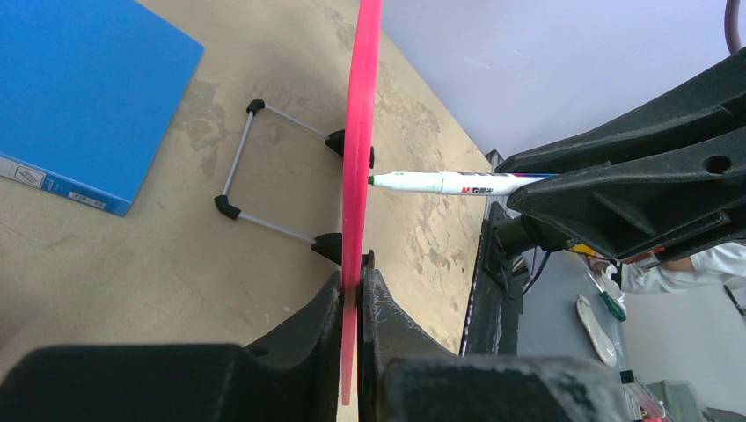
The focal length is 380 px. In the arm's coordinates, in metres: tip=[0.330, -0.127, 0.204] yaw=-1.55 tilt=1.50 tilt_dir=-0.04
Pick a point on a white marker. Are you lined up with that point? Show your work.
White marker: at (443, 182)
Spot straight below the gripper: (187, 374)
Offset right in the picture: about 0.017 m
Offset up in the picture: about 0.038 m
Picture right, in the arm's axes = (cos(yaw), sin(yaw)) = (cos(-1.55), sin(-1.55)) = (0.021, -1.000)
Picture up, in the arm's axes = (-sin(yaw), cos(yaw)) = (1.000, 0.021)
Move = offset right * picture right + offset up * picture up = 0.017 * (0.021, -1.000) + 0.038 * (1.000, 0.021) = (0.038, -0.016) m
Goal = tip + move = (0.330, -0.127) + (0.038, -0.016) = (0.368, -0.143) m
Length of the move = sqrt(0.038^2 + (-0.016)^2) = 0.041 m
Lined up (within 0.02 m)? 0.041 >= 0.02, so no
